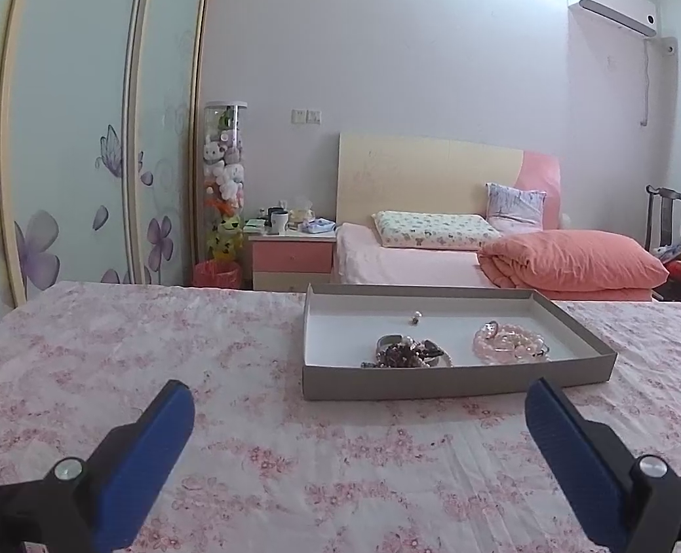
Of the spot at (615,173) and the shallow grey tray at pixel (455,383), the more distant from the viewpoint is the spot at (615,173).
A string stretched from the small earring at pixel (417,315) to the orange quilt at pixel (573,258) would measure 3.5 ft.
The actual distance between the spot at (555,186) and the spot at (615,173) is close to 2.2 ft.
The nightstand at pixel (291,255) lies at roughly 7.0 ft from the camera.
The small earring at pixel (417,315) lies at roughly 1.6 ft from the camera.
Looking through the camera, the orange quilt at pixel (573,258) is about 4.2 ft away.
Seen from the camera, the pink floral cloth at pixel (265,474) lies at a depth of 0.8 ft.
